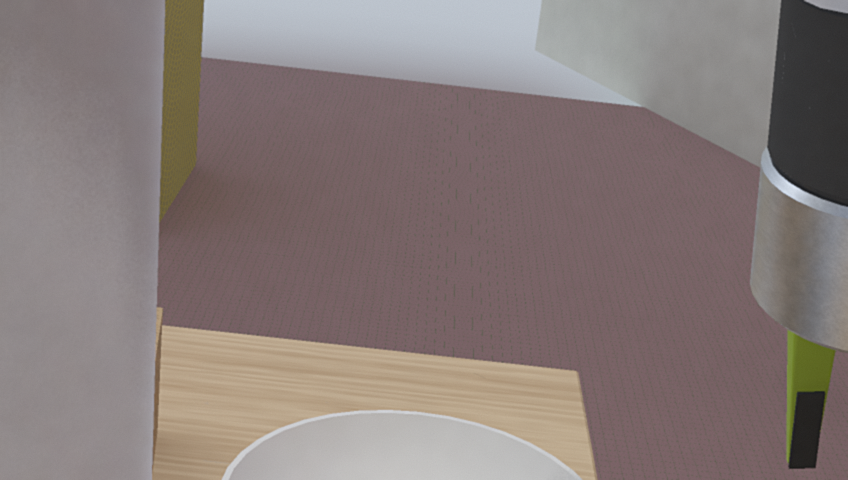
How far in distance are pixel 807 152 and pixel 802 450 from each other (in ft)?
0.576

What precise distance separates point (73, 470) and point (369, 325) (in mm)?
2778

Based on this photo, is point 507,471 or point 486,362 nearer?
point 507,471

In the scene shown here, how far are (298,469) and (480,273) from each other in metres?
2.719

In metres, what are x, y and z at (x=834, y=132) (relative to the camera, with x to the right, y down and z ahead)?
(0.114, -0.030, 0.371)

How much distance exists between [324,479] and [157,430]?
121 millimetres

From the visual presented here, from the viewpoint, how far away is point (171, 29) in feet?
10.898

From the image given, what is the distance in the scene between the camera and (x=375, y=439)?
2.246ft

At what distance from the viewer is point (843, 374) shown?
9.965 ft

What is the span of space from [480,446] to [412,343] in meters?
2.265

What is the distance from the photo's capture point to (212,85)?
4773mm

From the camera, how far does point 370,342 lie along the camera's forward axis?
2.925 m

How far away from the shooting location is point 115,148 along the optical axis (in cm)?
22.0

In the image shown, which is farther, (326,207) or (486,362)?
(326,207)

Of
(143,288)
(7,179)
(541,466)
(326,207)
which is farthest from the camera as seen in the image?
(326,207)

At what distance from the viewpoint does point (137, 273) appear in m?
0.238

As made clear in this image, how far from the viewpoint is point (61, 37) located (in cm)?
20.5

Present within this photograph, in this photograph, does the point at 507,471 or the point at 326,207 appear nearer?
the point at 507,471

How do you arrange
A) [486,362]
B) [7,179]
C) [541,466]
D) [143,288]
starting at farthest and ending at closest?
[486,362] > [541,466] > [143,288] > [7,179]

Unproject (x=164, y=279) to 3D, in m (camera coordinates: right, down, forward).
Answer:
(-0.605, 0.092, 3.123)

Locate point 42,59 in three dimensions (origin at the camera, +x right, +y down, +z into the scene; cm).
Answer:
(-5.8, -2.7, 20.3)

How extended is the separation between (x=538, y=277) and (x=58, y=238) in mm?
3194

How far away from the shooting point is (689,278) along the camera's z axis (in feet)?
11.476
